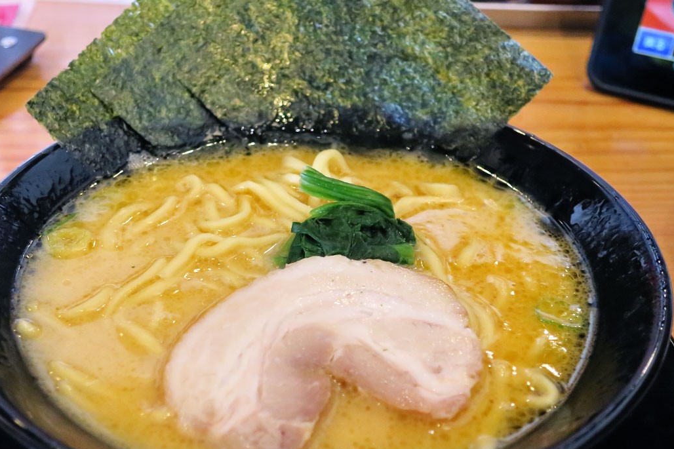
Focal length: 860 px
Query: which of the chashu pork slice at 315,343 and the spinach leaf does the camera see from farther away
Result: the spinach leaf
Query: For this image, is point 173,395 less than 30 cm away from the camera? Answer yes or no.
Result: yes
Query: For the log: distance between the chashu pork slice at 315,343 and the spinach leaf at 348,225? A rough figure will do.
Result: about 5 cm
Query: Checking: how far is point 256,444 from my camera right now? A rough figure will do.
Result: about 21 cm
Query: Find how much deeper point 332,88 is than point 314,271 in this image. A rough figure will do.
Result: about 8 cm
